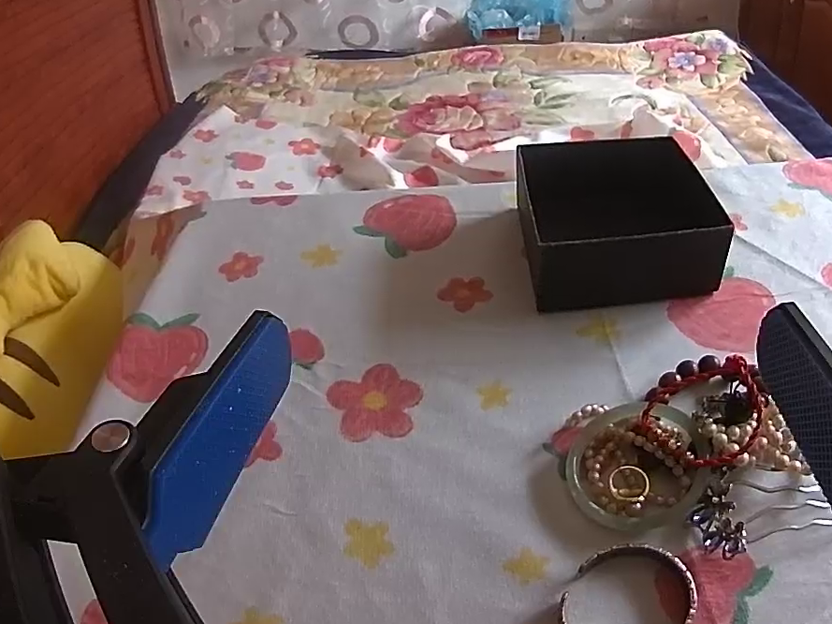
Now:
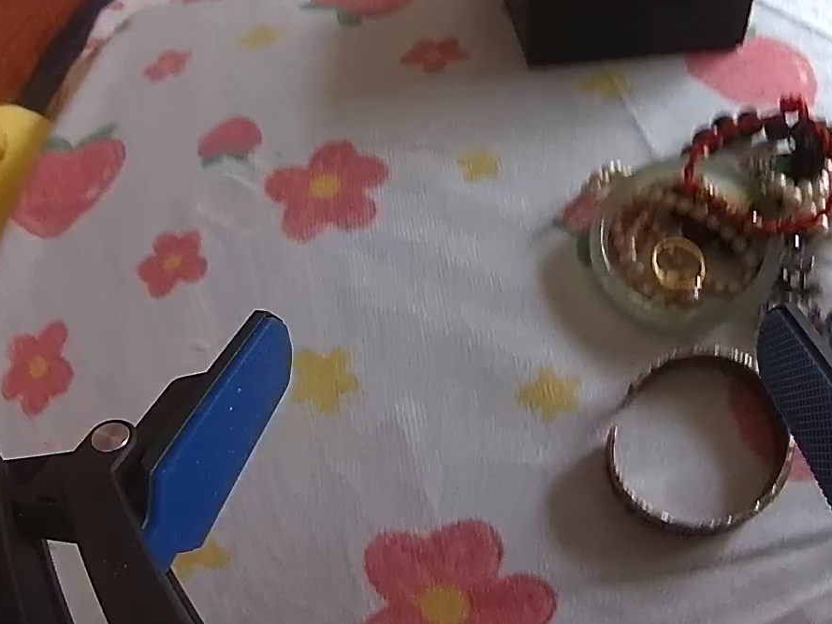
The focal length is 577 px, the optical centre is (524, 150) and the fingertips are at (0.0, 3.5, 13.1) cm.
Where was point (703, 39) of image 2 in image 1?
[683, 290]
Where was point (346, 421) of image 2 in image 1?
[384, 571]
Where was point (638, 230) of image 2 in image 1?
[604, 456]
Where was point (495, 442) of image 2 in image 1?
[485, 594]
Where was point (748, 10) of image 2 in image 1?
[722, 264]
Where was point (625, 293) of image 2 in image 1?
[587, 502]
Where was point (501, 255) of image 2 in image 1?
[503, 467]
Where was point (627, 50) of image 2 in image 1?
[620, 300]
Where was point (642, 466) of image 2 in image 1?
[584, 619]
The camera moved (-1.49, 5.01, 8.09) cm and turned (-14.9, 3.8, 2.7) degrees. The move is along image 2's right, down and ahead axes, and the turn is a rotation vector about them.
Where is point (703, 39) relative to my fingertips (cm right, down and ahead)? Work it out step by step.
Match in image 1: (683, 290)
Lens distortion: too large to triangulate
Depth by eye ~ 30.2 cm
Right of the camera ~ 9.8 cm
Down from the camera ~ -6.1 cm
From the fingertips = (right, down, depth) - fingertips = (9.8, -6.1, 30.2) - (0.0, 3.5, 13.1) = (9.8, -9.6, 17.1) cm
Between the fingers? no
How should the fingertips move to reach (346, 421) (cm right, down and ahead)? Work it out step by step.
Match in image 1: (384, 571)
Lens distortion: too large to triangulate
Depth by eye ~ 16.2 cm
Right of the camera ~ -5.6 cm
Down from the camera ~ 8.6 cm
From the fingertips = (right, down, depth) - fingertips = (-5.6, 8.6, 16.2) - (0.0, 3.5, 13.1) = (-5.6, 5.1, 3.1) cm
Between the fingers? no
